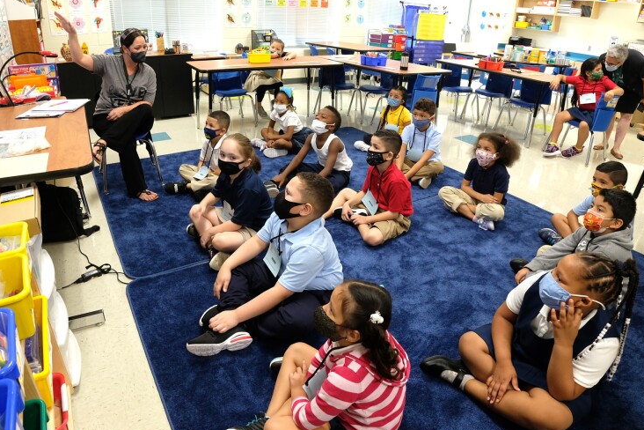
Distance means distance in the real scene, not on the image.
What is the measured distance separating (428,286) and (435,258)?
0.35m

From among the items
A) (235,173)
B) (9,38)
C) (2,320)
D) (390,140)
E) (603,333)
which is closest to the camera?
(2,320)

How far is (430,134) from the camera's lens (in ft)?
13.1

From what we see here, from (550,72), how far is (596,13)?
4.26m

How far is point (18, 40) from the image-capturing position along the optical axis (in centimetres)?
438

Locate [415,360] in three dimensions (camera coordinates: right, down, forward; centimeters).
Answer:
(42, 66, 205)

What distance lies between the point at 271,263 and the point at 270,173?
207cm

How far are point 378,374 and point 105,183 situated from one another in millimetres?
3078

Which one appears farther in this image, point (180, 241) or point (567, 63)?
point (567, 63)

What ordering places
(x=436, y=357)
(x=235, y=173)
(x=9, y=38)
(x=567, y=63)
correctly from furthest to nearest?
(x=567, y=63)
(x=9, y=38)
(x=235, y=173)
(x=436, y=357)

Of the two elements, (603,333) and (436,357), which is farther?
(436,357)

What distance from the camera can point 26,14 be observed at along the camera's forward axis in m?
4.42

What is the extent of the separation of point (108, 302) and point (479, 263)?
86.8 inches

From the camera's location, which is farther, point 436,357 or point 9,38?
point 9,38

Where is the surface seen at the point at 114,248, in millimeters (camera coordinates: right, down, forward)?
(-1323, 216, 2769)

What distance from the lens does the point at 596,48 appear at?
385 inches

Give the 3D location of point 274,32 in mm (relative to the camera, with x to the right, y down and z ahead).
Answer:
(-840, -3243, 7781)

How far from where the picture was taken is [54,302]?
1.84 meters

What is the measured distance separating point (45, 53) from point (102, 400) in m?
3.66

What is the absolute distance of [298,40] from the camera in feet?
27.6

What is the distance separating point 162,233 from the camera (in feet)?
9.80

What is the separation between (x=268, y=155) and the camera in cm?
452

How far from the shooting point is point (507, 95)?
576cm
